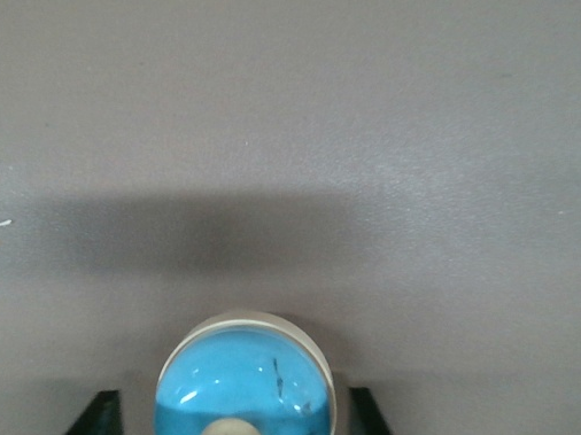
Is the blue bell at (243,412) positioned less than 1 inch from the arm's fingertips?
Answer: no
